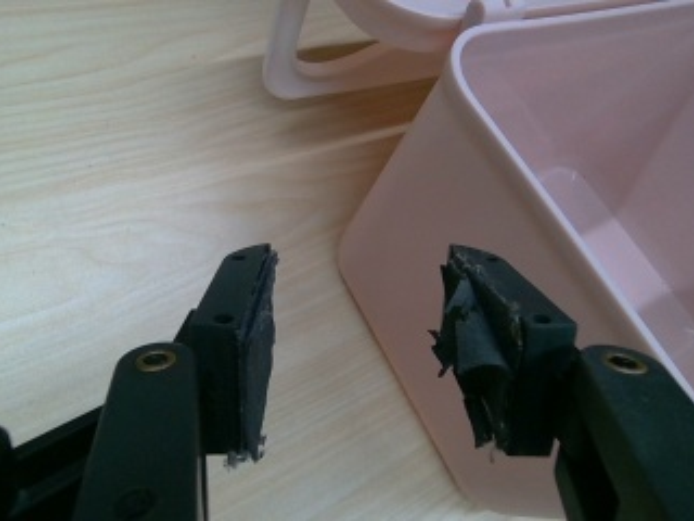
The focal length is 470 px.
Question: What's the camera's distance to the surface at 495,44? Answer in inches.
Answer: 6.2

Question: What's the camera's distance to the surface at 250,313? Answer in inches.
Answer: 3.1

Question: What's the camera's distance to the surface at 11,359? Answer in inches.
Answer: 6.9

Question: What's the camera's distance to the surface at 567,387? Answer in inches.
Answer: 3.0

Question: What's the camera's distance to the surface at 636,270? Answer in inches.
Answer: 12.3

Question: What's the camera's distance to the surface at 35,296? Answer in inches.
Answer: 7.4

